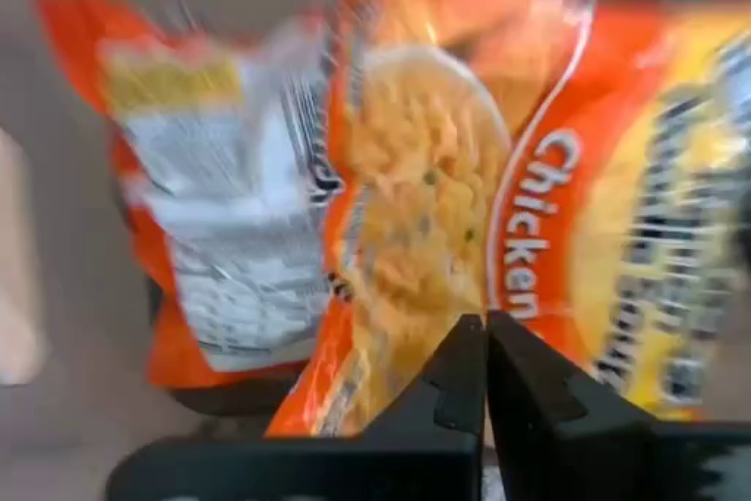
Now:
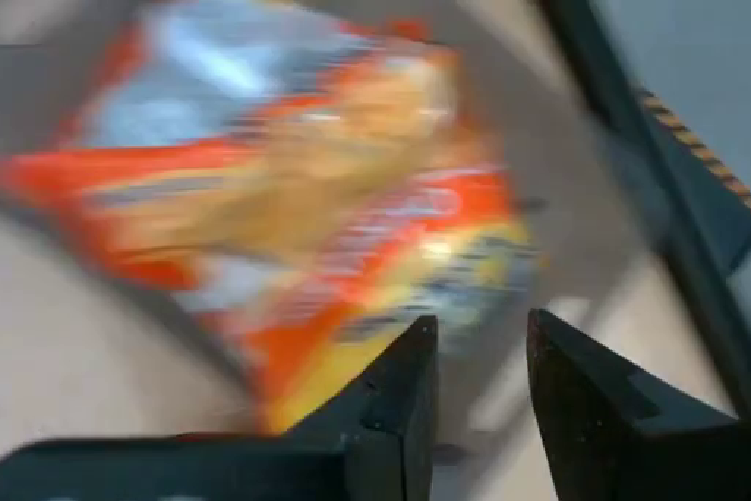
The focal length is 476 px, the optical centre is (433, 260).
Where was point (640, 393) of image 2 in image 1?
on the gripper
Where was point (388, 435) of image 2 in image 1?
on the gripper
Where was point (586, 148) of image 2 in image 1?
hidden
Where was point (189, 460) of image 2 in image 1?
on the gripper
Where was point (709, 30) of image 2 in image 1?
out of view
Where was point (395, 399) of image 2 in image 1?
on the gripper
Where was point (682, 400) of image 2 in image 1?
on the gripper
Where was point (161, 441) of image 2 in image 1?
on the gripper
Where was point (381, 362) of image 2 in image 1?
on the gripper
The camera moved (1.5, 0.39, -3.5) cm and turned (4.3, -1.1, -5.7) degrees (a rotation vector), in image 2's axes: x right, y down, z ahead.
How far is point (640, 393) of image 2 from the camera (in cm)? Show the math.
Same point in image 1: it moves with the camera, so can't triangulate
Estimated depth ≈ 6.9 cm
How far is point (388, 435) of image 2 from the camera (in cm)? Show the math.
Same point in image 1: it moves with the camera, so can't triangulate
Estimated depth ≈ 5.7 cm
